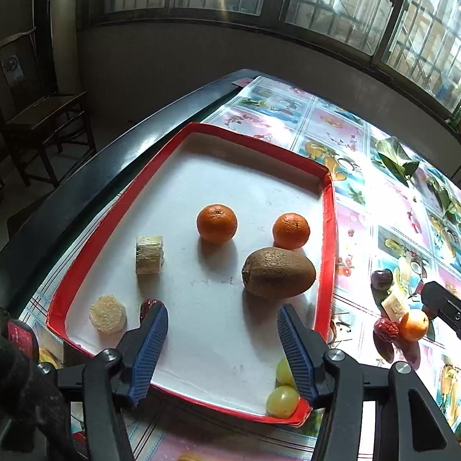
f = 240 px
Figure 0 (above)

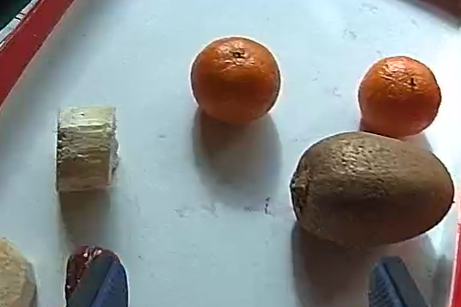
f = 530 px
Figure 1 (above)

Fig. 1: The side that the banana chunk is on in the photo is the left.
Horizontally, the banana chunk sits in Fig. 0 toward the left.
